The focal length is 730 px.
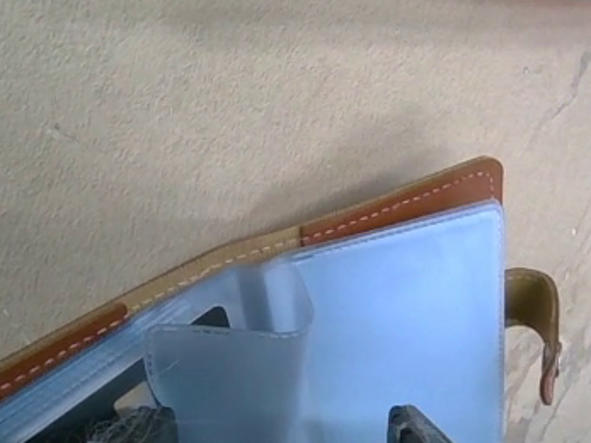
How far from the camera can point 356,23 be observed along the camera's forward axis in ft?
0.576

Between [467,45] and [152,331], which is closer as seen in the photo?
[152,331]

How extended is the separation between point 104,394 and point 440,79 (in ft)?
0.398

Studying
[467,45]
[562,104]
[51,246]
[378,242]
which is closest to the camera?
[51,246]

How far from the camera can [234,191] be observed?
163 mm

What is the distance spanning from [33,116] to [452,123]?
12.1 centimetres

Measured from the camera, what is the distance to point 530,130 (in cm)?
24.0

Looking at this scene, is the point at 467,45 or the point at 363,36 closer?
the point at 363,36

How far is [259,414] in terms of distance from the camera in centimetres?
16.5

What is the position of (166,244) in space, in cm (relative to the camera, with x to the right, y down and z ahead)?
(-2.7, 0.5, 15.4)

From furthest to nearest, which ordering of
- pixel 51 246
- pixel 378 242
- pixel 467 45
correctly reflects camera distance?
pixel 467 45 > pixel 378 242 > pixel 51 246

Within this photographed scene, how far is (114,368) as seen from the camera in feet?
0.473

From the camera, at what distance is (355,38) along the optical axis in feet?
0.579

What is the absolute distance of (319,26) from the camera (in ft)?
0.552

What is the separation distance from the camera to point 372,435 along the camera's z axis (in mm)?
187

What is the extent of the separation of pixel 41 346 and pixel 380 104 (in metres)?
0.101

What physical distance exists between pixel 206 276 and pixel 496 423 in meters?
0.096

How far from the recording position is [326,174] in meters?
0.181

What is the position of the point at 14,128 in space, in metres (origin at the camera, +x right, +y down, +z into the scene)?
(-0.048, -0.015, 0.127)

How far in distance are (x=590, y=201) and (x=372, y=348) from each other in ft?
0.490

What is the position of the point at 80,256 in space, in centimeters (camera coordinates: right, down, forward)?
(-4.1, 0.7, 14.1)

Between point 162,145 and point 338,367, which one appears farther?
point 338,367

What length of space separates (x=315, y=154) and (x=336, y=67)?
2.0cm
